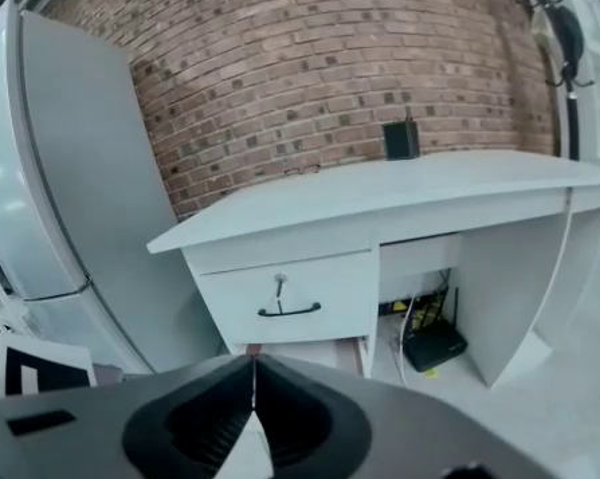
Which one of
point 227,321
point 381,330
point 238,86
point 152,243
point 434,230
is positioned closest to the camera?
point 152,243

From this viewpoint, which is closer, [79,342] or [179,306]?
[79,342]

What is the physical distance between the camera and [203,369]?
7.5 cm

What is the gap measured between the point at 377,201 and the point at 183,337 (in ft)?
2.617

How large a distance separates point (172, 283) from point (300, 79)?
2.996ft

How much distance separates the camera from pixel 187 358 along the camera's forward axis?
25.07 inches

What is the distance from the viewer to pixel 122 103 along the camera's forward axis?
48.7 centimetres

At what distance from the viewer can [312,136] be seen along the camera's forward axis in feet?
2.441

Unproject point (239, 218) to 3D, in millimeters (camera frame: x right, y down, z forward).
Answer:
(-87, -32, 287)

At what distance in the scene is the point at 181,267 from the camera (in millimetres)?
746

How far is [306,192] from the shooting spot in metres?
0.372

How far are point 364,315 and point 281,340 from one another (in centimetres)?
17.1

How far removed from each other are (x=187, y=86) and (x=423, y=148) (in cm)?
98.1

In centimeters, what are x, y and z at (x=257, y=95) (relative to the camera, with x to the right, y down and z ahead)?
(-14.1, -54.8, 67.5)

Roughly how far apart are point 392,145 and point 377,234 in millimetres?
461

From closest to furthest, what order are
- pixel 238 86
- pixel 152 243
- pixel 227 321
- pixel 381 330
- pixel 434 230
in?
pixel 152 243 → pixel 434 230 → pixel 227 321 → pixel 238 86 → pixel 381 330

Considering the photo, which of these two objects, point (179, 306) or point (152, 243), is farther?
point (179, 306)

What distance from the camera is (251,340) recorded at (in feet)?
1.278

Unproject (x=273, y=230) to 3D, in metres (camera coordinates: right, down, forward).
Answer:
(-0.039, -0.014, 0.299)

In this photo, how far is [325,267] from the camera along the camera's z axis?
0.324 metres

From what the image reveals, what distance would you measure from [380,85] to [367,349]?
34.58 inches

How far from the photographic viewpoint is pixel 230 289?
0.341m

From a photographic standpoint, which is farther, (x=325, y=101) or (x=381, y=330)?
(x=381, y=330)
